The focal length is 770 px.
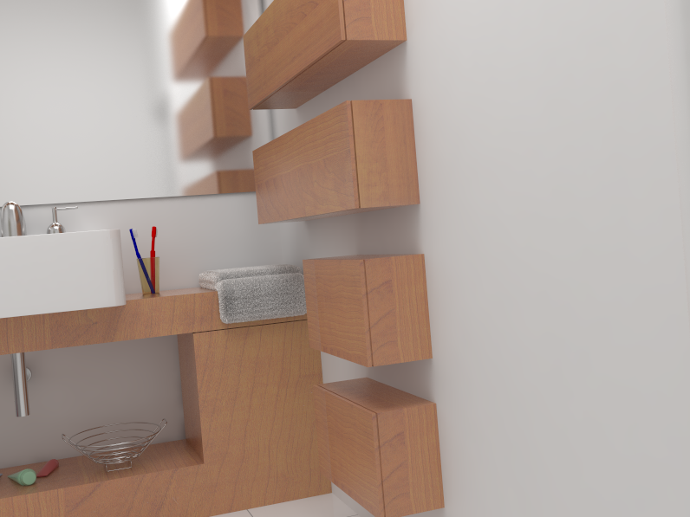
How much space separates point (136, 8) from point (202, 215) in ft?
2.53

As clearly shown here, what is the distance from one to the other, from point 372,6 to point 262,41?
2.13 ft

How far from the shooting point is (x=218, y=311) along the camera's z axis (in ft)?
8.01

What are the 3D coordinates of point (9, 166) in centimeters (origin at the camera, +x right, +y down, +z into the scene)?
(-113, -31, 253)

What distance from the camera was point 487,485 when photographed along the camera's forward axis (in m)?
1.62

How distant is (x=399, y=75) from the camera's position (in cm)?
184

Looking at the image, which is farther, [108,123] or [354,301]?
[108,123]

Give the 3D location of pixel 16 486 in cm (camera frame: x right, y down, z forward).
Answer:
(-101, 70, 232)

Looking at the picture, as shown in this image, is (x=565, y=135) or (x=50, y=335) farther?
(x=50, y=335)

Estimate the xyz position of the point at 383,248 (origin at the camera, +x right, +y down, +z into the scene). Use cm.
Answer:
(10, -3, 201)

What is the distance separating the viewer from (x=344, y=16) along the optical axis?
173 cm

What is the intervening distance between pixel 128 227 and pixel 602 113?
1.89 meters

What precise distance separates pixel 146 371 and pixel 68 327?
49 cm

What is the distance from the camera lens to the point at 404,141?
1.78 meters

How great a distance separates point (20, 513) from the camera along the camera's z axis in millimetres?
2227

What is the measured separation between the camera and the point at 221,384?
8.02 feet

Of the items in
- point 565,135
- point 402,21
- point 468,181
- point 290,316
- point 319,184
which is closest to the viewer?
point 565,135

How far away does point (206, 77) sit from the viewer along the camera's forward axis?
2776 millimetres

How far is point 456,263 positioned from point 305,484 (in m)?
1.20

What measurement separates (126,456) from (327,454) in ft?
2.37

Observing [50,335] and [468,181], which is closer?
[468,181]

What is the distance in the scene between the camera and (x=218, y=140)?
2790mm

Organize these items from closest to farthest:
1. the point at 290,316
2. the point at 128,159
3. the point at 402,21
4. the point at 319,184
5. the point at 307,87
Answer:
the point at 402,21, the point at 319,184, the point at 307,87, the point at 290,316, the point at 128,159
